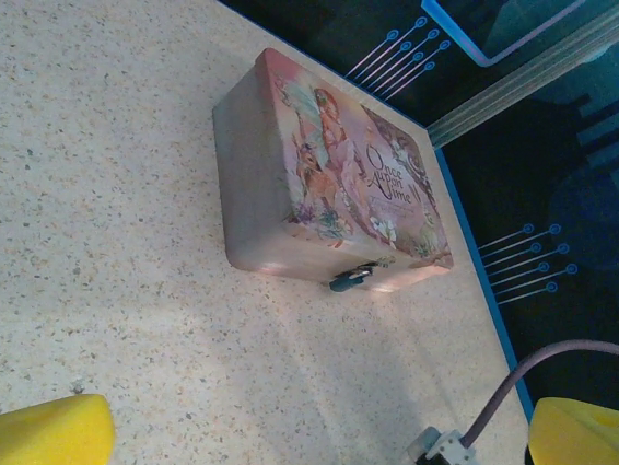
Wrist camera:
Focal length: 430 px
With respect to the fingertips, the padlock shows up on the right side of the frame.
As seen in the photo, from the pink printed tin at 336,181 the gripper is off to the left.
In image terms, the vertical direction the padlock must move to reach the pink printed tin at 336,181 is up.
